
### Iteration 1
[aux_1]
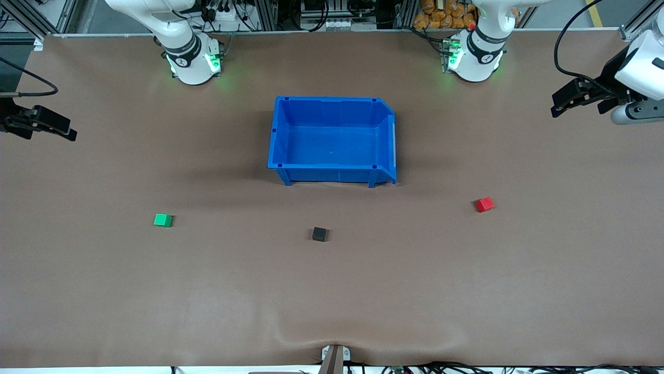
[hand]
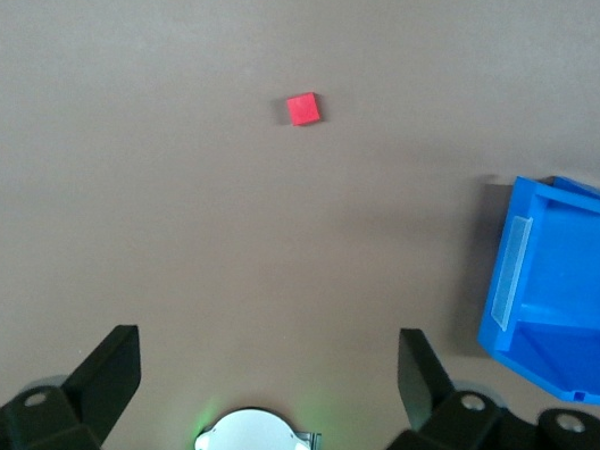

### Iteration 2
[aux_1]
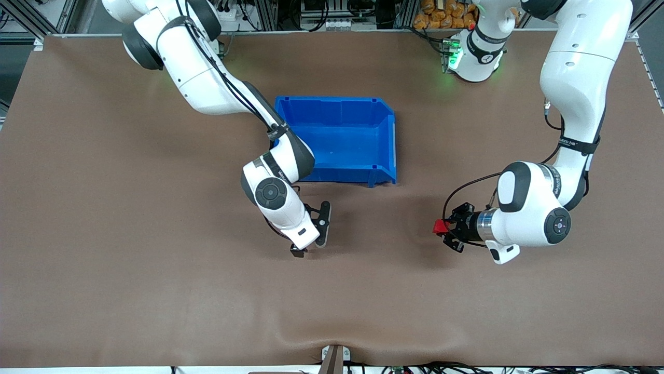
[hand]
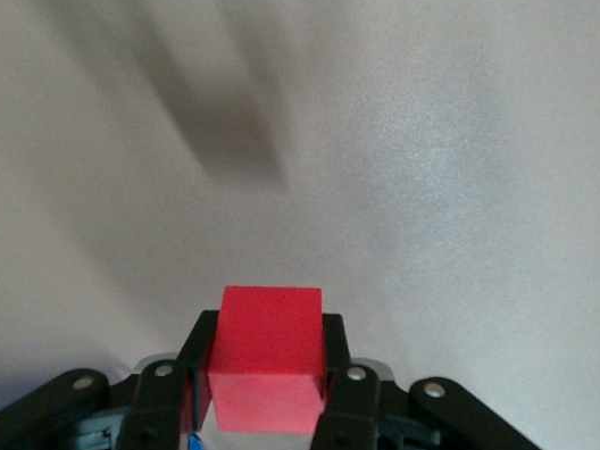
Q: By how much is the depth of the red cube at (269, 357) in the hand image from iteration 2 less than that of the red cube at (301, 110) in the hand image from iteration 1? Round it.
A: 17 inches
